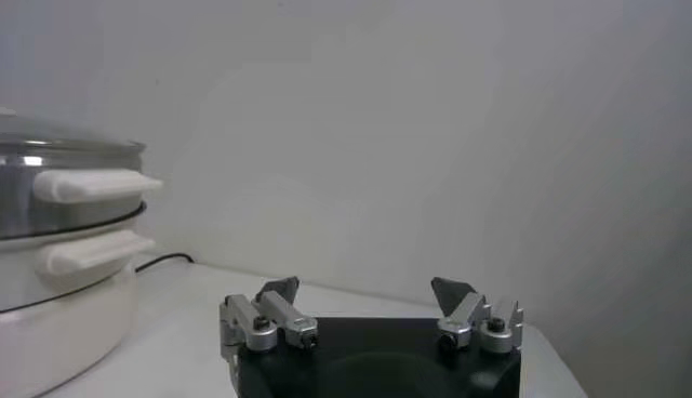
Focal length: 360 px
Question: From the surface at <310, 228>, how far is the surface at <674, 254> in cm?
Answer: roughly 54.2 cm

Question: Give an estimate of the distance between the surface at <131, 167> and the surface at <573, 104>. Answer in cm.
Answer: roughly 56.8 cm

Question: Find the depth of the surface at <310, 228>. Answer in cm.
Answer: roughly 60.9 cm

Question: Which is the more distant of the surface at <104, 328> and the surface at <547, 336>?
Answer: the surface at <547, 336>

Question: The surface at <674, 254> vs the surface at <131, 167>: is the first one farther from the camera? (yes/no)
Answer: yes

Question: Camera-to-surface at <346, 306> range in cm?
Answer: roughly 55.0 cm

